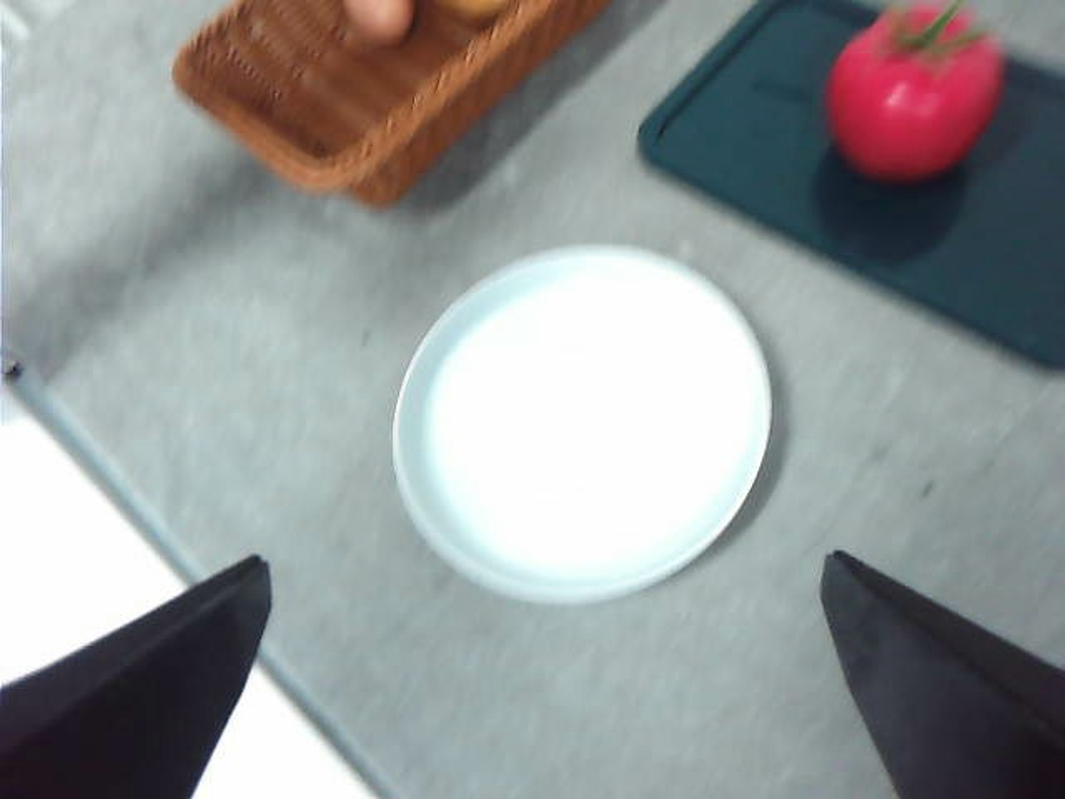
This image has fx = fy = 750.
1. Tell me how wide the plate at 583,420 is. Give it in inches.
7.4
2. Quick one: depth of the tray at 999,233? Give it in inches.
14.5
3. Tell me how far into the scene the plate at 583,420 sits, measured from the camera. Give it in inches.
14.9
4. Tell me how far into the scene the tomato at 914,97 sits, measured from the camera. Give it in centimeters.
34.3
